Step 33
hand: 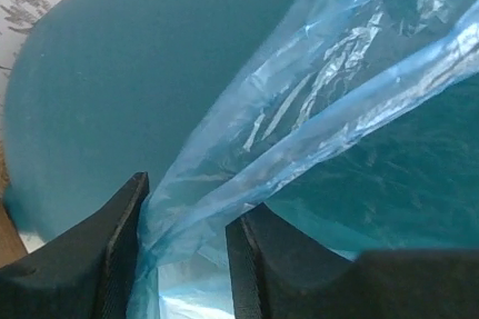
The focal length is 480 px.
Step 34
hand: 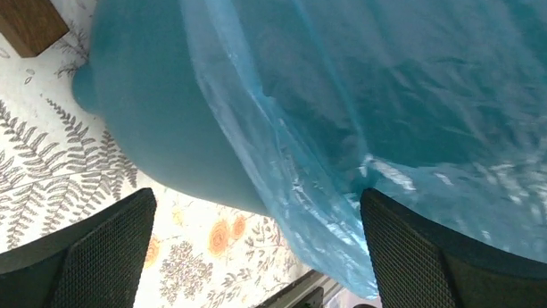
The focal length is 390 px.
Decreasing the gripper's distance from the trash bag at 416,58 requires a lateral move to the right.
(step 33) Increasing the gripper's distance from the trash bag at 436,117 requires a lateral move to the left.
